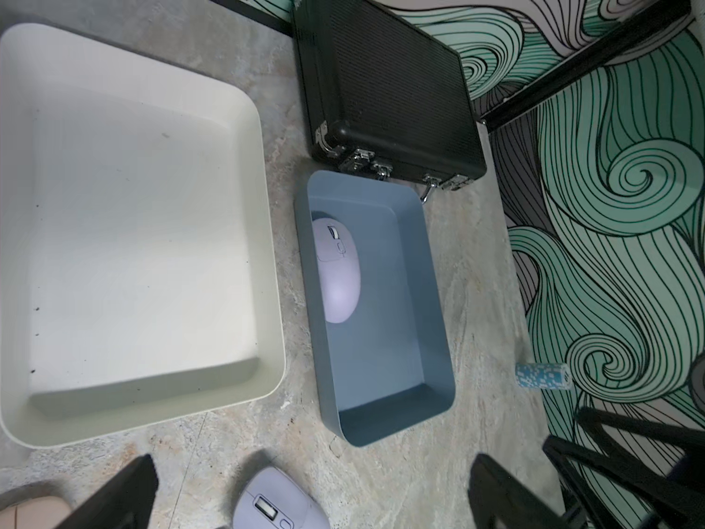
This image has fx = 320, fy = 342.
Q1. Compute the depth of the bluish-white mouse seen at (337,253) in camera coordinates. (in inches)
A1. 13.0 in

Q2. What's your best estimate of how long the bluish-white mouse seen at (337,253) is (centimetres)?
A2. 10.4 cm

